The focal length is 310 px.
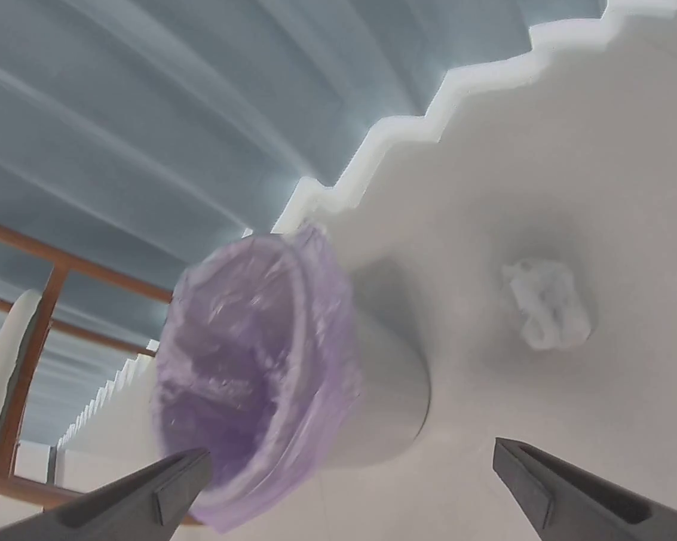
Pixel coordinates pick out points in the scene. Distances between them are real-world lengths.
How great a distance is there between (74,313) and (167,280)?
31.8 centimetres

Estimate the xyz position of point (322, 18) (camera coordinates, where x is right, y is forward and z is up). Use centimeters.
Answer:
(-3.1, 43.1, 41.3)

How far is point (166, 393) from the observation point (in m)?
0.29

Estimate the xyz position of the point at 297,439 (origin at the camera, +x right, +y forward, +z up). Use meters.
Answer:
(-0.024, 0.159, -0.095)

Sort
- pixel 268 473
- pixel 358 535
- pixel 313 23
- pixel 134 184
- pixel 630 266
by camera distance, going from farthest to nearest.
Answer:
pixel 134 184 → pixel 313 23 → pixel 358 535 → pixel 630 266 → pixel 268 473

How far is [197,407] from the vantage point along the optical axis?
28.7 centimetres

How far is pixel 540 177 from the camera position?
370mm

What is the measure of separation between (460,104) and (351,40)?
0.24m

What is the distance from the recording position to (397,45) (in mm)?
466

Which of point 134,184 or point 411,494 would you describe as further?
point 134,184

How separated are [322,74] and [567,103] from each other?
0.43 meters

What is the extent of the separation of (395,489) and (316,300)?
0.29 metres

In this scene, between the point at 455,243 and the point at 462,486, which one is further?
the point at 455,243

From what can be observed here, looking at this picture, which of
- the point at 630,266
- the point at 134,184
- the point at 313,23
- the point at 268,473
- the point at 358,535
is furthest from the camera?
the point at 134,184

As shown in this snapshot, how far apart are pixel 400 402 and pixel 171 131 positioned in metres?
0.60

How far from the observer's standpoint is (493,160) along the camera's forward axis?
43.4 cm

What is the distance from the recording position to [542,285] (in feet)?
0.85

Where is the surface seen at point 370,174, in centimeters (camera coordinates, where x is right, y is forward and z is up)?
(6.2, 61.1, 19.5)

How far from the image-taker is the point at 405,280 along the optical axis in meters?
0.44

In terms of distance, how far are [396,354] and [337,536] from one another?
289 mm

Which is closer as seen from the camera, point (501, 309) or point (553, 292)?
point (553, 292)

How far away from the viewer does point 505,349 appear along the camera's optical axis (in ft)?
1.03

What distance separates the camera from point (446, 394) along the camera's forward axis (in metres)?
0.34
